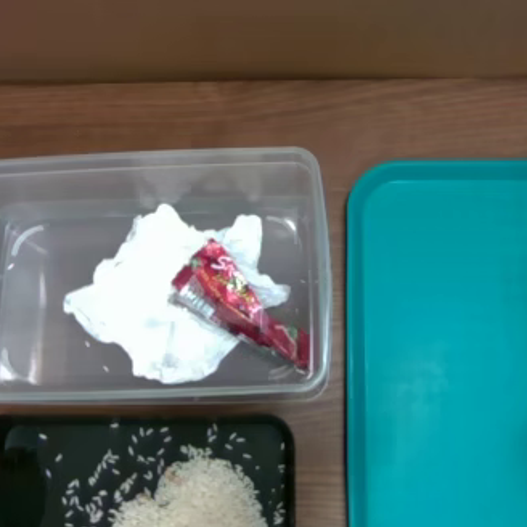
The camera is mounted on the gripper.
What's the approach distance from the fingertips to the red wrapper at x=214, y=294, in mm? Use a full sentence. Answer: In the gripper's forward direction, the gap from the tips to the red wrapper at x=214, y=294 measures 312 mm.
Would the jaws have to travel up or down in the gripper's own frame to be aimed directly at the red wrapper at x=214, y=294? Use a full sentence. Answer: In the gripper frame, pointing straight at the red wrapper at x=214, y=294 requires the gripper to move down.
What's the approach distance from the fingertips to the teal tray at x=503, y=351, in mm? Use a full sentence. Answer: In the gripper's forward direction, the gap from the tips to the teal tray at x=503, y=351 measures 320 mm.
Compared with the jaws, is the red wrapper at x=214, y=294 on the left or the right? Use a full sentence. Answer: In the photo, the red wrapper at x=214, y=294 is found to the left of the gripper.
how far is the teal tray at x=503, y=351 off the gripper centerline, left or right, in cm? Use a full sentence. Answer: To line the gripper up with the teal tray at x=503, y=351, it needs to move 18.3 cm to the right.
